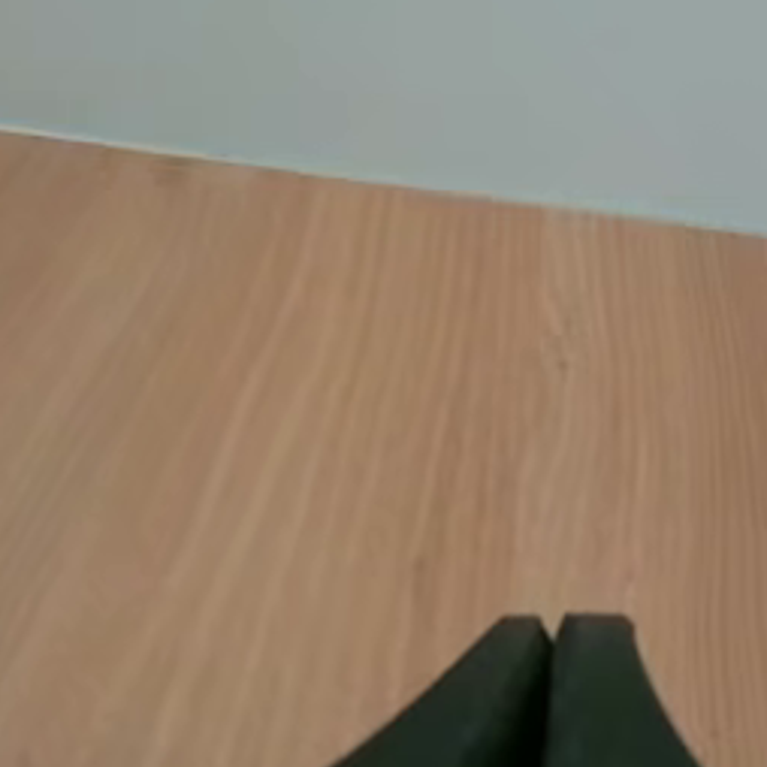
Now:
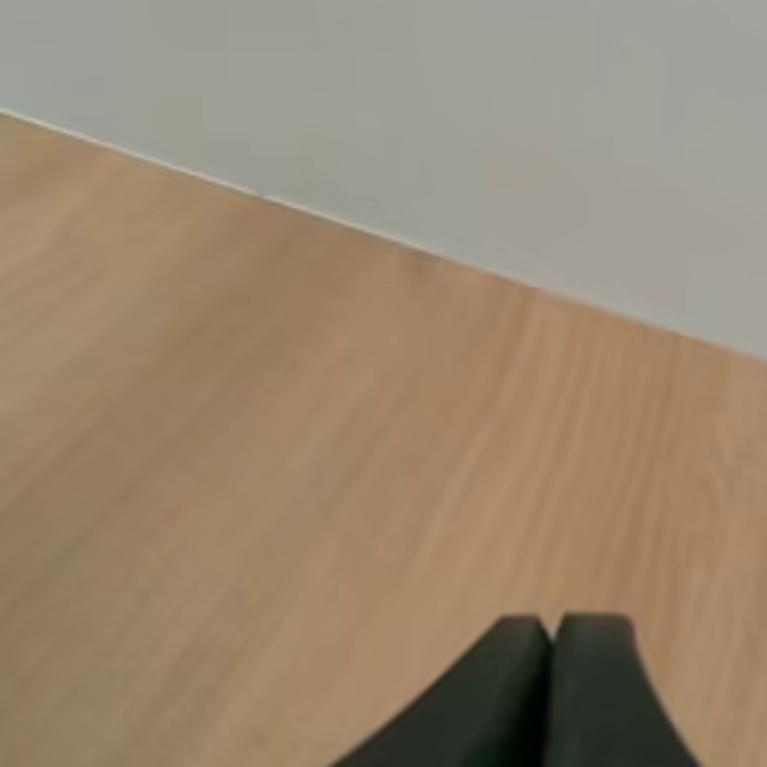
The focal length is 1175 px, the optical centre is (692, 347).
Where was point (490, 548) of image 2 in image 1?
[286, 477]
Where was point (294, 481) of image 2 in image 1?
[40, 447]
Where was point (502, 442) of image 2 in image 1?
[289, 355]
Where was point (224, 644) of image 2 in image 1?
out of view
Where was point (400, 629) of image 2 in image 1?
[185, 592]
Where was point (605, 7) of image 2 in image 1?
out of view
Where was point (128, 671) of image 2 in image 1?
out of view
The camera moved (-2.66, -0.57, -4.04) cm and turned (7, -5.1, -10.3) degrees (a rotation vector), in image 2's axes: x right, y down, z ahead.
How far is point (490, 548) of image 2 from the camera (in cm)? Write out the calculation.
Match in image 1: (286, 477)
Lens distortion: small
Corrected for the turn = (286, 477) rotated by (-7, 5.1, 10.3) degrees = (364, 553)
Shift in x = 364 - 490 = -126 px
Pixels from centre = 364 - 692 = -328 px
Depth = (focal length * move right - pixels from centre * move ahead) / shift = (1175 * (-2.66) - (-328) * (-4.04)) / (-126) = (-3125.5 - 1325.12) / (-126) = -4450.62 / (-126) = 35.3 cm
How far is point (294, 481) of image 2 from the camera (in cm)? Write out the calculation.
Match in image 1: (40, 447)
Lens distortion: too large to triangulate
Depth: about 34.6 cm
